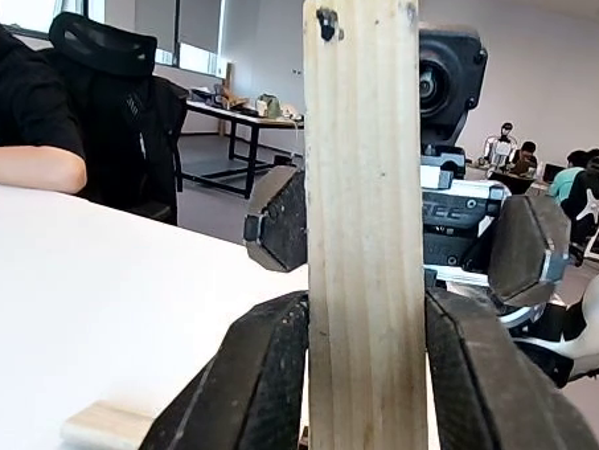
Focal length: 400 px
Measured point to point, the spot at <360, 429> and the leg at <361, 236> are five centimetres apart.
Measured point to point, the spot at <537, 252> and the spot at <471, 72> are ten centimetres apart.
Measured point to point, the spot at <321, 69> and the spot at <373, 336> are six centimetres apart.
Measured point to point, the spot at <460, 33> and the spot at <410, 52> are eight centimetres apart.
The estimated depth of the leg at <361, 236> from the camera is nine centimetres.
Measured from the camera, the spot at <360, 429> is nine centimetres away.
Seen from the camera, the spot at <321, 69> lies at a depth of ten centimetres.
